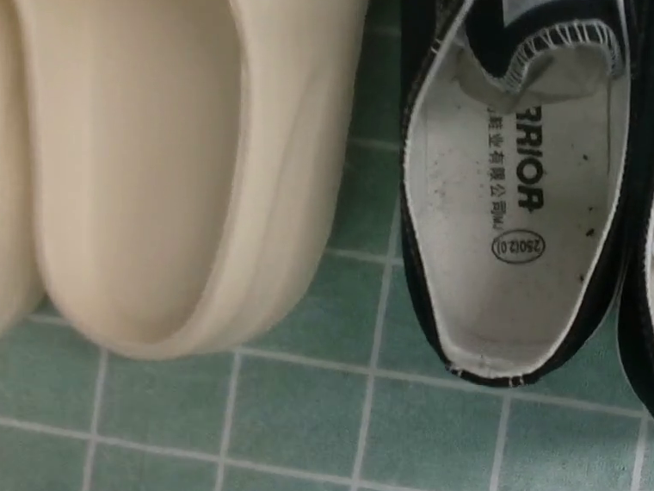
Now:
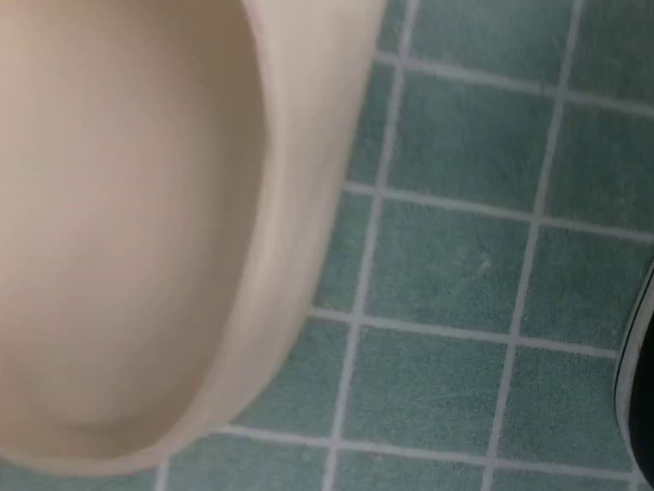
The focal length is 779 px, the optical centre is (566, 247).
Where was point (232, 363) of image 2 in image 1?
[271, 269]
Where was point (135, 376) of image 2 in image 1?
[208, 297]
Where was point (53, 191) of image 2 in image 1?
[155, 146]
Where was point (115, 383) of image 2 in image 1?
[193, 303]
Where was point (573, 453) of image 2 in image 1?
[584, 388]
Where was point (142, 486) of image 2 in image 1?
[216, 405]
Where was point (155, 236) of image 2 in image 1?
[228, 182]
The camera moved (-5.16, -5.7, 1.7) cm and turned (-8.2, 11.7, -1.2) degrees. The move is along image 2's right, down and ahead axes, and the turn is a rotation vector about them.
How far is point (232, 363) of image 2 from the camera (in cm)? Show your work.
In image 1: (271, 269)
Lens distortion: small
With the camera's turn undone = (271, 269) rotated by (8.2, -11.7, 1.2) degrees = (68, 144)
Parallax in y = 144 - 363 = -219 px
Pixels from centre = 144 - 247 = -103 px
Depth = (focal length · move down - pixels from centre · move ahead) / parallax = (779 · (-5.7) - (-103) · 1.7) / (-219) = (-4440.3 - (-175.1)) / (-219) = -4265.2 / (-219) = 19.5 cm
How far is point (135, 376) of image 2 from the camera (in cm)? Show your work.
In image 1: (208, 297)
Lens distortion: small
With the camera's turn undone = (208, 297) rotated by (8.2, -11.7, 1.2) degrees = (-9, 174)
Parallax in y = 174 - 376 = -202 px
Pixels from centre = 174 - 247 = -73 px
Depth = (focal length · move down - pixels from centre · move ahead) / parallax = (779 · (-5.7) - (-73) · 1.7) / (-202) = (-4440.3 - (-124.1)) / (-202) = -4316.2 / (-202) = 21.4 cm
